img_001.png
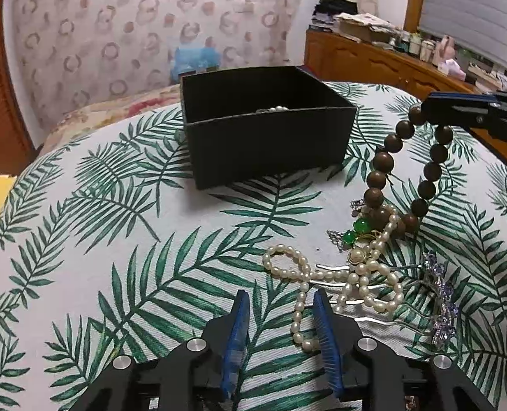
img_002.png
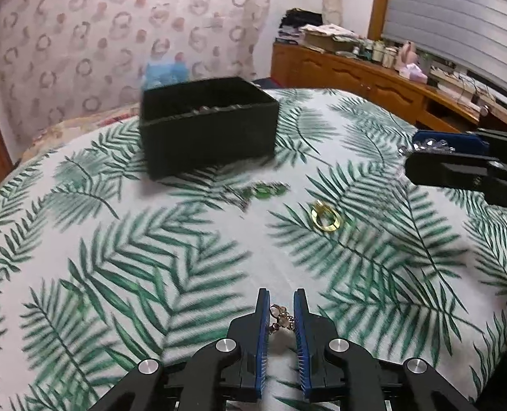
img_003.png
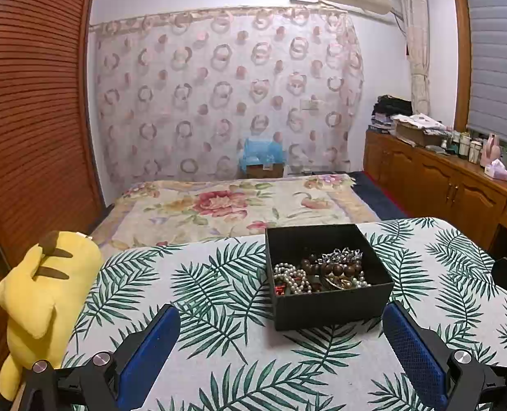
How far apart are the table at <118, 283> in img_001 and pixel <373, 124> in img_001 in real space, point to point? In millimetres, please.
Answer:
308
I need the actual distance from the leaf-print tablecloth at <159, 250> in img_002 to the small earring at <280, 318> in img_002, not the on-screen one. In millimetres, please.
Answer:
95
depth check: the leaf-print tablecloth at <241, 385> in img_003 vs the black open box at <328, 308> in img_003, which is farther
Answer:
black open box
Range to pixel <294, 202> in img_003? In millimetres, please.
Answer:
1219
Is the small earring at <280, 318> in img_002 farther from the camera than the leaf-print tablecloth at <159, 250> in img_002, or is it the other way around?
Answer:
leaf-print tablecloth
